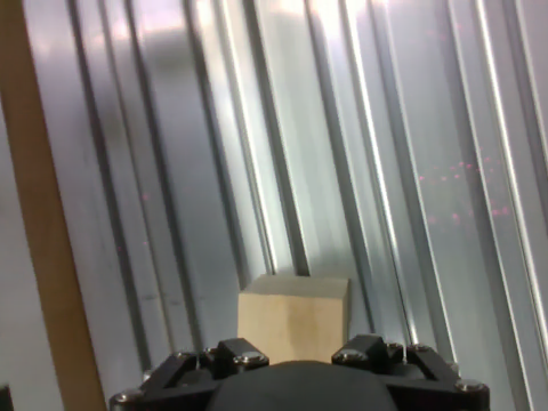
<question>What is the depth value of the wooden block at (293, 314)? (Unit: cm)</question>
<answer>28.3 cm</answer>
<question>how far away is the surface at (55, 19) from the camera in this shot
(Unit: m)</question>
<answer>0.366 m</answer>
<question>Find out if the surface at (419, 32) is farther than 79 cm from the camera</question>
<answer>nope</answer>
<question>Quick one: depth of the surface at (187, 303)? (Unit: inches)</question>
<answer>14.1 in</answer>
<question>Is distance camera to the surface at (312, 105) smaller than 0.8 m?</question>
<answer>yep</answer>
